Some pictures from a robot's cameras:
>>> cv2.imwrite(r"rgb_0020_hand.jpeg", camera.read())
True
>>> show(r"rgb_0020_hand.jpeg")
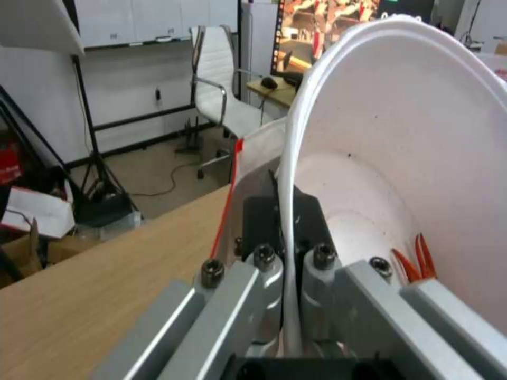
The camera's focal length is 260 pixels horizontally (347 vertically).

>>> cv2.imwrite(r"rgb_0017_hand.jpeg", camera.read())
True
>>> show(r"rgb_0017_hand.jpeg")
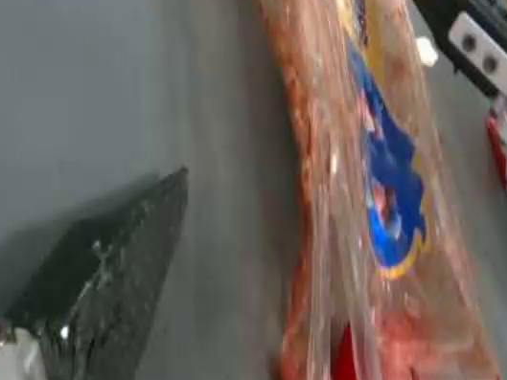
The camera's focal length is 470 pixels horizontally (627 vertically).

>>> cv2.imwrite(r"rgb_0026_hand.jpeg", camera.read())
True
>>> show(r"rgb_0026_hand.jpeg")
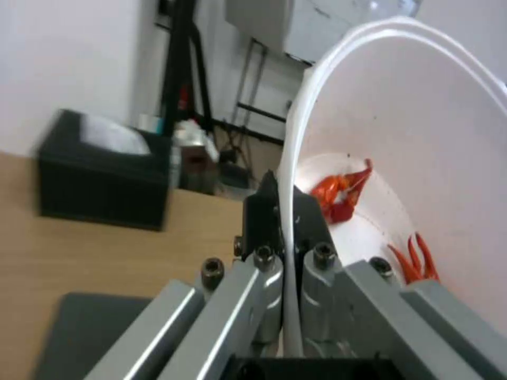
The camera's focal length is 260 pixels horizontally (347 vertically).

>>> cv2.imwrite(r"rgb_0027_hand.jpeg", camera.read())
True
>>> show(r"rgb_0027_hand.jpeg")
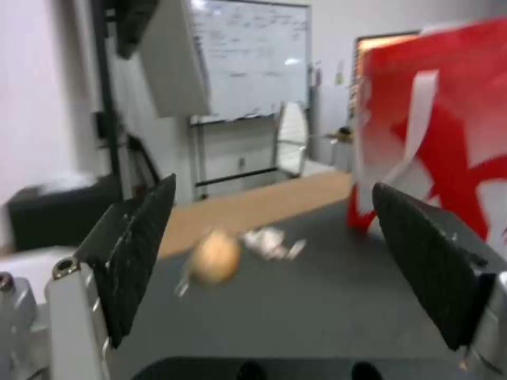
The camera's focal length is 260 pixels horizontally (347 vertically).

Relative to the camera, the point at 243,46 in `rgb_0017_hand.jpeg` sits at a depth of 0.2 metres.
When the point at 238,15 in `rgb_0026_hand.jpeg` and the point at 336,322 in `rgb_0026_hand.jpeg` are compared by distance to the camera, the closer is the point at 336,322 in `rgb_0026_hand.jpeg`.
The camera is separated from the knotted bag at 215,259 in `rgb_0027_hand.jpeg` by 0.4 metres.
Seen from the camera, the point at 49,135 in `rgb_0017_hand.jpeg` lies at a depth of 0.1 metres.
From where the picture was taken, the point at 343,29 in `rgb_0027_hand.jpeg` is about 3.5 metres away.
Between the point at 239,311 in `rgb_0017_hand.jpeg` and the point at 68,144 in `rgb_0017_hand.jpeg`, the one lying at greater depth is the point at 239,311 in `rgb_0017_hand.jpeg`.
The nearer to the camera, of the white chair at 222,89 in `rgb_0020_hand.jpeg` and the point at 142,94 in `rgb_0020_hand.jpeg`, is the white chair at 222,89 in `rgb_0020_hand.jpeg`.
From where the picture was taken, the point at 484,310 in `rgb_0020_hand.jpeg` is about 0.2 metres away.
